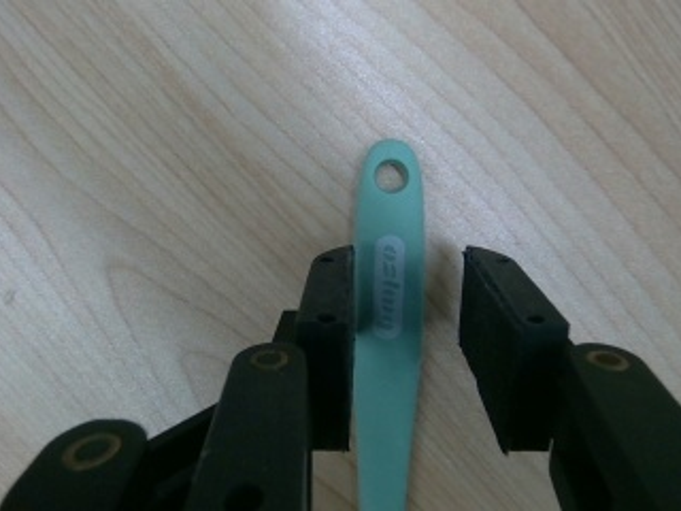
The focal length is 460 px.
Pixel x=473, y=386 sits 0.12 m from the camera.
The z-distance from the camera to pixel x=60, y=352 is 0.12 m.
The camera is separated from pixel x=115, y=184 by 0.12 m.
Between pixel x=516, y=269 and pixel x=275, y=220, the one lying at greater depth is pixel x=275, y=220.
